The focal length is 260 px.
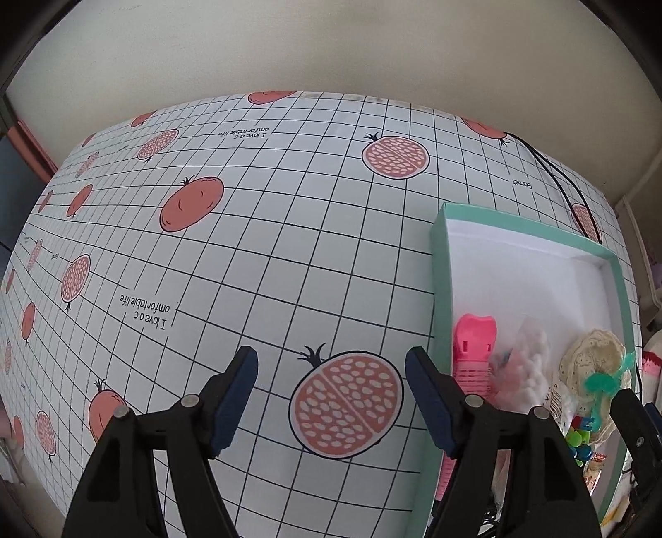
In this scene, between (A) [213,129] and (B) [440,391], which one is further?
(A) [213,129]

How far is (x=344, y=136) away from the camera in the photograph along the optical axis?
8.95 inches

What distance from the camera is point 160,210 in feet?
0.67

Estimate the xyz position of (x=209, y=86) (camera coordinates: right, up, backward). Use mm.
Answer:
(-225, 370, -326)

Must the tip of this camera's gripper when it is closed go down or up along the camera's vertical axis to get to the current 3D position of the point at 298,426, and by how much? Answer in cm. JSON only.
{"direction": "down", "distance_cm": 5.0}

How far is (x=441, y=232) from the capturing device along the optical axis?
0.15 meters

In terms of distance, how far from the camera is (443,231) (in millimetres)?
146

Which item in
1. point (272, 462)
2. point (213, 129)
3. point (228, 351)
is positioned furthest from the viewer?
point (213, 129)

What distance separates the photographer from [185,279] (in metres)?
0.17

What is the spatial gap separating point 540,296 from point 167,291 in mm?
297

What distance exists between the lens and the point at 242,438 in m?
0.13

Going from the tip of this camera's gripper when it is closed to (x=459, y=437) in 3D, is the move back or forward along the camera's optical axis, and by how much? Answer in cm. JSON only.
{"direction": "back", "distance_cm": 7.1}

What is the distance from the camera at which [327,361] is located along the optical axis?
14.8cm

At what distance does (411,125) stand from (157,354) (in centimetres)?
32.9

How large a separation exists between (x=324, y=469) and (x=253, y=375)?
0.269 feet

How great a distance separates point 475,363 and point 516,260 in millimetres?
107

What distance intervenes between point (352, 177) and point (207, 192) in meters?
0.13

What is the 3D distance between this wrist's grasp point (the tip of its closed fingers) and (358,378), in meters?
0.03

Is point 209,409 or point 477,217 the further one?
point 477,217

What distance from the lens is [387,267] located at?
0.17 meters

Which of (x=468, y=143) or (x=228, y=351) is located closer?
(x=228, y=351)

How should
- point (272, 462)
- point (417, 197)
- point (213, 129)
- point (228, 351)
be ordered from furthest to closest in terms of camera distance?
point (213, 129) > point (417, 197) > point (228, 351) > point (272, 462)

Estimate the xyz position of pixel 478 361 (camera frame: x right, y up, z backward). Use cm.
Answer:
(7.9, -4.1, -11.5)

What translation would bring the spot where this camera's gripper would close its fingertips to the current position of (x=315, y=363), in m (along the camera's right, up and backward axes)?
(-0.009, -0.013, -0.017)

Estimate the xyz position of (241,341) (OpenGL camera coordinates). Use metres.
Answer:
(-0.057, -0.037, -0.155)

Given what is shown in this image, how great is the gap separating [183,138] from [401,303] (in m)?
0.33

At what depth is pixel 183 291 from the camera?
0.559 ft
